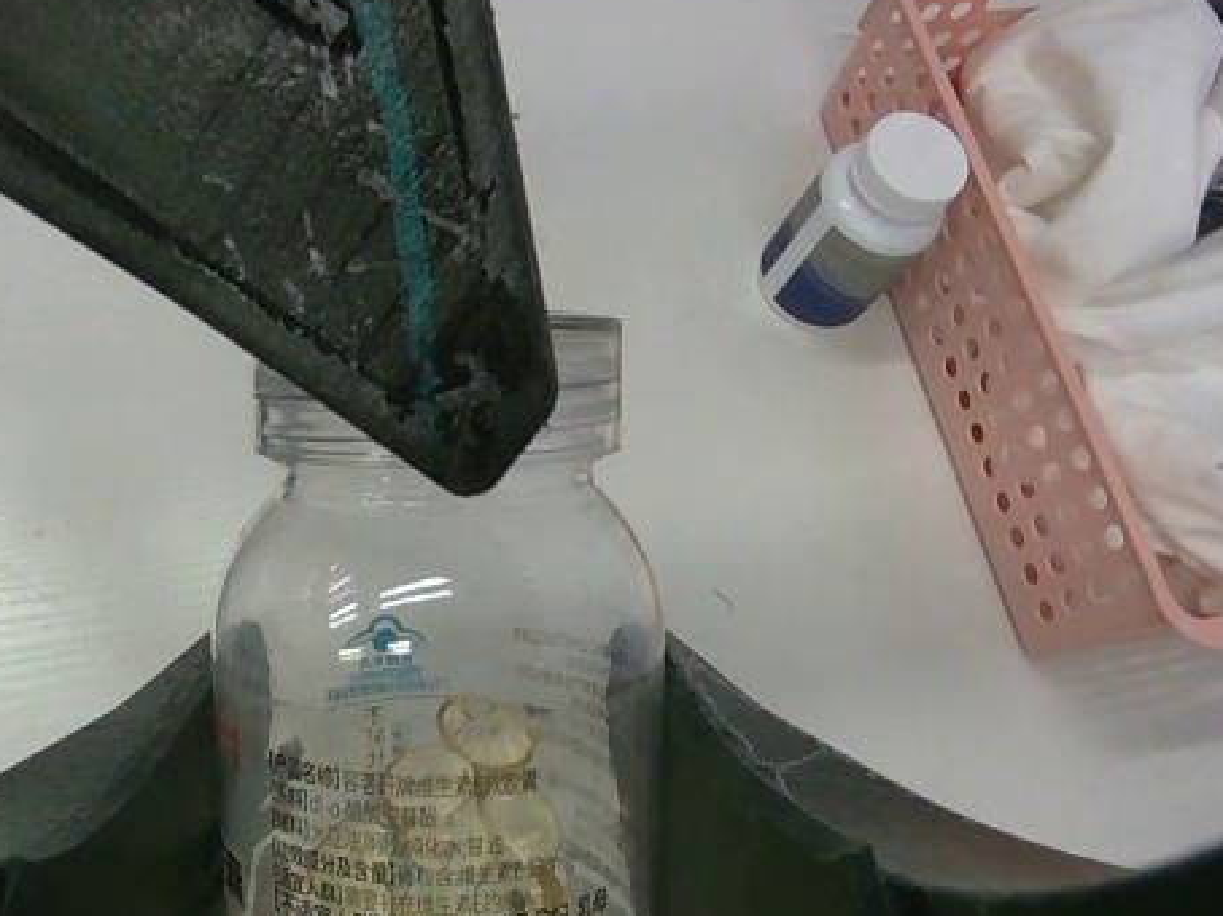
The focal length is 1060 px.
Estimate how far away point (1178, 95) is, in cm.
36.4
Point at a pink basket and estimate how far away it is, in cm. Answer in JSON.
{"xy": [1078, 567], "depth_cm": 37.1}
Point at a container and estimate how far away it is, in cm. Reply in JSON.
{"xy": [437, 661], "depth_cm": 9.9}
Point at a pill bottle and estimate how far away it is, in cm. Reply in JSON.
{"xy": [868, 216], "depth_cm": 38.3}
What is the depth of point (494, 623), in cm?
10.1
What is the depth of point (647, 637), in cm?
11.4
